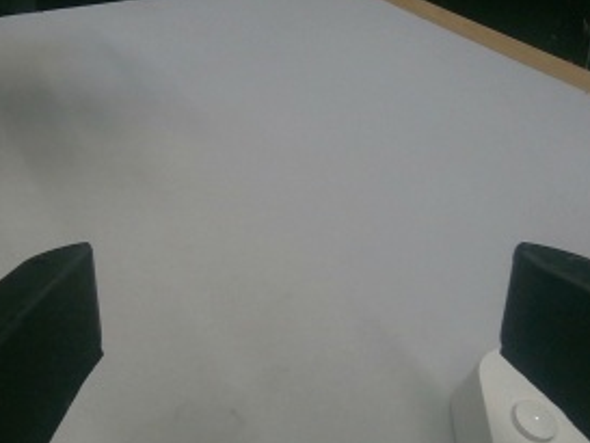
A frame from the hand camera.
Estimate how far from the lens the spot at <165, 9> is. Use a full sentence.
The camera's distance to the spot at <165, 9> comes out to 52.9 centimetres.
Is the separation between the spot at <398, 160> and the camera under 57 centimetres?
yes
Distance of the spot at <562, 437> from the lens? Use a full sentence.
The spot at <562, 437> sits 17.0 centimetres from the camera.
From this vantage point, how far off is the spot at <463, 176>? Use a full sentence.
The estimated depth of the spot at <463, 176> from the camera is 34.3 centimetres.
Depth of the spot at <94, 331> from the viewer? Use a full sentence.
The image puts the spot at <94, 331> at a depth of 8.6 centimetres.
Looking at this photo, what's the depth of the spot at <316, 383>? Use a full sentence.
Along the camera's viewing axis, the spot at <316, 383> is 20.9 centimetres out.
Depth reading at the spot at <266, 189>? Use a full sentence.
The depth of the spot at <266, 189> is 30.8 centimetres.
